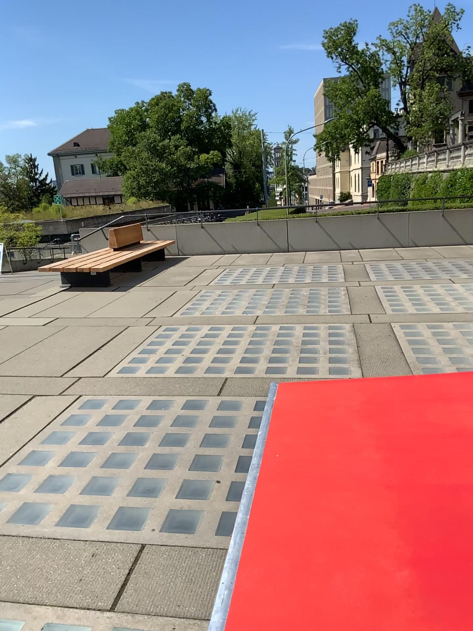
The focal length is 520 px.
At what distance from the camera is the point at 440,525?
2.22m

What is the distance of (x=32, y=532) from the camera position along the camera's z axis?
2.42 m

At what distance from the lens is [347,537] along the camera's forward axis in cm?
222

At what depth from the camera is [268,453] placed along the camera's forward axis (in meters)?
3.03

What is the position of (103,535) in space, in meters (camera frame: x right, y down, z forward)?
(-0.60, 1.03, 2.39)

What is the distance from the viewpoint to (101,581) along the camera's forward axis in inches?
86.3

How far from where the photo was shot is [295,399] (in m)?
3.77

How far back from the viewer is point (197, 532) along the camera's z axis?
2.44 m

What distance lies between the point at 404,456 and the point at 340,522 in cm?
65

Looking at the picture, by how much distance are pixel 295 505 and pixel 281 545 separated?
282 mm

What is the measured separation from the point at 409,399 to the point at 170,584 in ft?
6.58

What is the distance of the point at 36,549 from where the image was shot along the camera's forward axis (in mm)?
2348

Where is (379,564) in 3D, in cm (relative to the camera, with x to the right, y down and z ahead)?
(56, 100, 205)

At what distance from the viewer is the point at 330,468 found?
2.76 metres

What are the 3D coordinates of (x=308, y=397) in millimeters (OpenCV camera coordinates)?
(524, 638, 3787)
